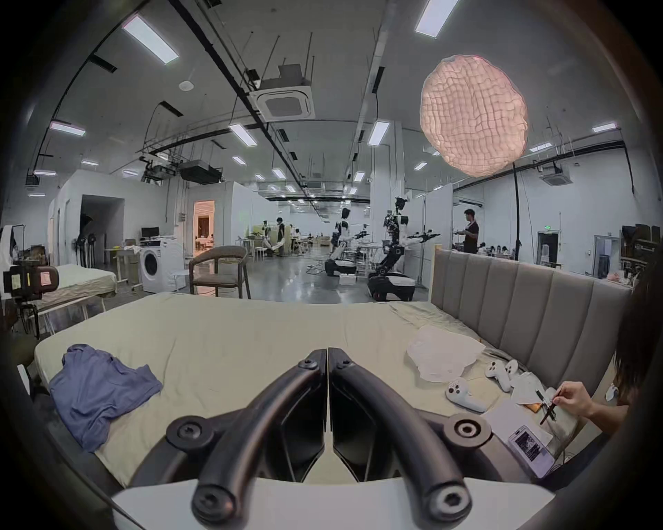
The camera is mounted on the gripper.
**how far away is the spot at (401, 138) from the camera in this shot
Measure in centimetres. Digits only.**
563.8

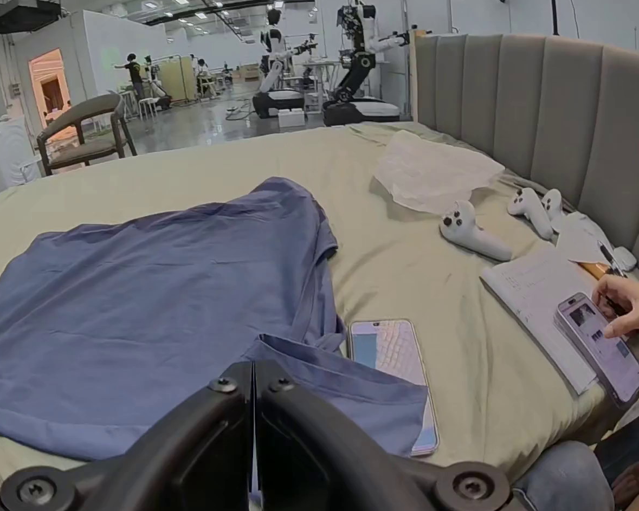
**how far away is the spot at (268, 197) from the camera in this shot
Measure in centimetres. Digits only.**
55.2

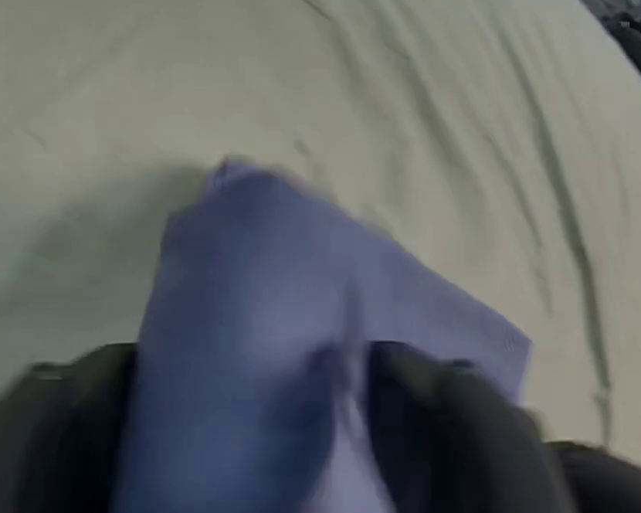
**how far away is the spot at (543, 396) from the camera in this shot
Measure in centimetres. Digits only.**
28.4

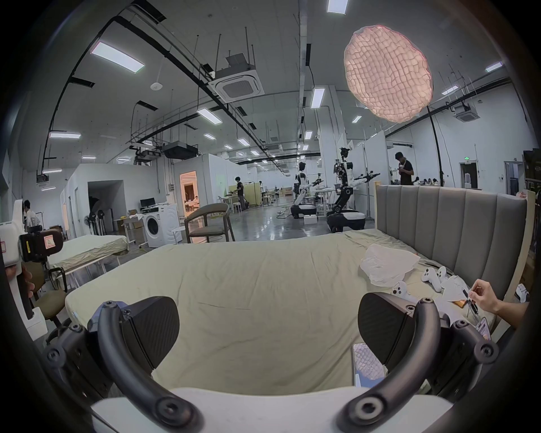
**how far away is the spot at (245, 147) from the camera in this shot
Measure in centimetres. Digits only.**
794.4

